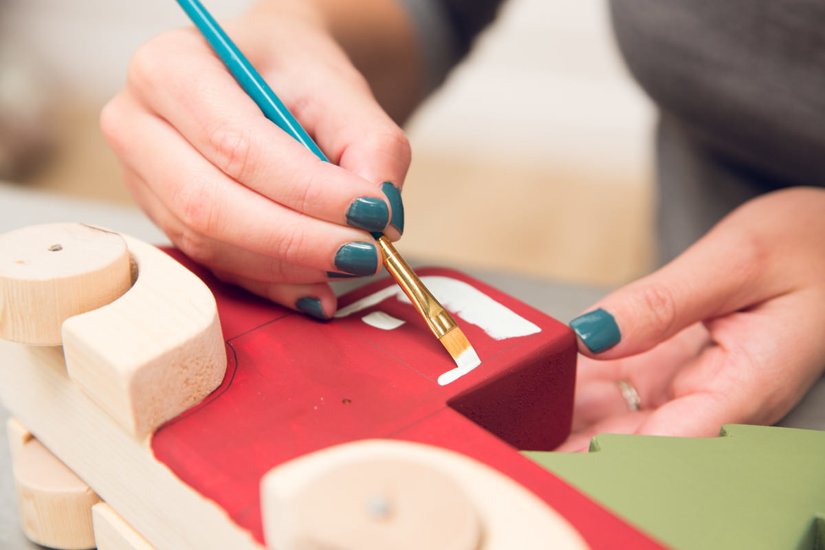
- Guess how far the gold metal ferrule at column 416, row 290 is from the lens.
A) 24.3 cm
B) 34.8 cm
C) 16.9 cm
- A
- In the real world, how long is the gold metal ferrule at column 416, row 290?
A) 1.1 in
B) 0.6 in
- A
